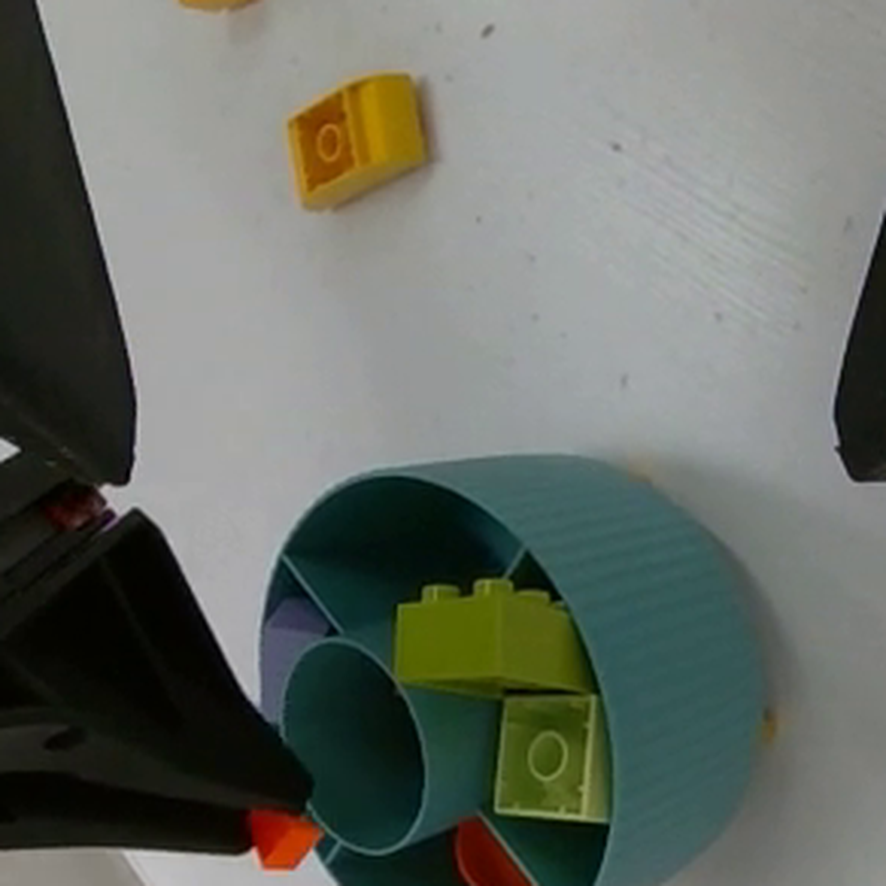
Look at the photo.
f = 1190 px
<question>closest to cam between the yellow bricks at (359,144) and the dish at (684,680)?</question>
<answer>The dish.</answer>
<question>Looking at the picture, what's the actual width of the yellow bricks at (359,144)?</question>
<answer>Around 0.041 metres.</answer>
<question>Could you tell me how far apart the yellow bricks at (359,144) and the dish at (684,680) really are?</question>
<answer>Around 0.238 metres.</answer>
